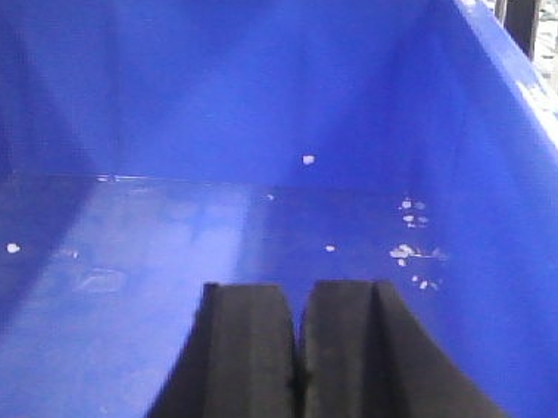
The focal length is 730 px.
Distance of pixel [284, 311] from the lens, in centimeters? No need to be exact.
The camera is 10 centimeters from pixel [284, 311].

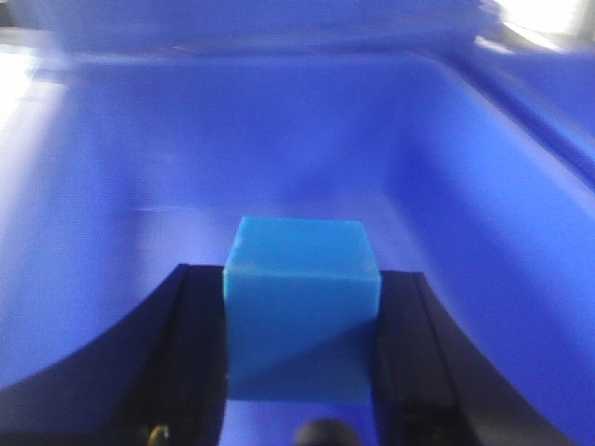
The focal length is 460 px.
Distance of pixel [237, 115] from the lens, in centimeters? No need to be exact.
The camera is 44 centimeters from pixel [237, 115].

